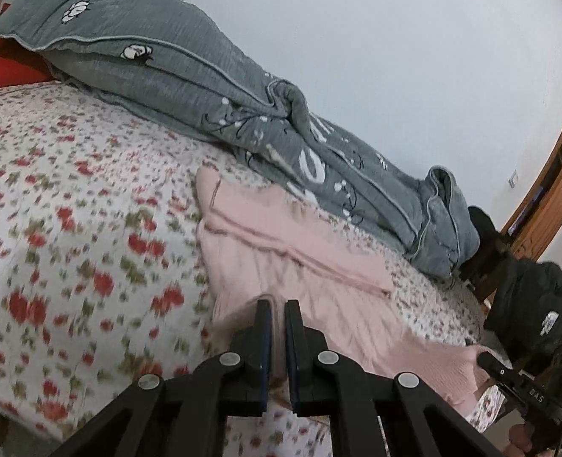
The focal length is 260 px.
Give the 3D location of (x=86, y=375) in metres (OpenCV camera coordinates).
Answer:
(-0.151, 0.111, 0.135)

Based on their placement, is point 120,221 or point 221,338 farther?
point 120,221

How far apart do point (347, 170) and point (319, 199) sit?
11.4cm

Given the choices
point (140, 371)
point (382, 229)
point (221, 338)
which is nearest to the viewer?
point (140, 371)

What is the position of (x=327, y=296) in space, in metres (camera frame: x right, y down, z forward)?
(0.064, 0.092, 0.343)

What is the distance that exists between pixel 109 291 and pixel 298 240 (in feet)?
0.920

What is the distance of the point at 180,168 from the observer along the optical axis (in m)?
0.420

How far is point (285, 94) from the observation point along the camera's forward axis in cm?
62.0

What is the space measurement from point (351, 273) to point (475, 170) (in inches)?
46.62

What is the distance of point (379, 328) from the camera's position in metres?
0.347

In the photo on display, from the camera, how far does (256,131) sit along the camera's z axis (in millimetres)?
580

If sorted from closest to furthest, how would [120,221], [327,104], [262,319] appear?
[262,319]
[120,221]
[327,104]

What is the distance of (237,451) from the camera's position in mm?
153

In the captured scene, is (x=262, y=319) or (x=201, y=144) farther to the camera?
(x=201, y=144)

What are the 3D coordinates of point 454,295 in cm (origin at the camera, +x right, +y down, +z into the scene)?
(68.4, 25.3, 83.5)

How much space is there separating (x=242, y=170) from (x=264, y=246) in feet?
1.013

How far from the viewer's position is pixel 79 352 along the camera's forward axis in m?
0.140

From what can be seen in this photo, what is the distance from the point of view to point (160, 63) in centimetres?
43.7

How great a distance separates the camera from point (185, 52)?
44.8cm

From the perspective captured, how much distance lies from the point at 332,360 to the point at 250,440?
0.541 feet

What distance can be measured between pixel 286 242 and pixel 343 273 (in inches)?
4.30

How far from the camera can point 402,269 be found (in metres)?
0.718
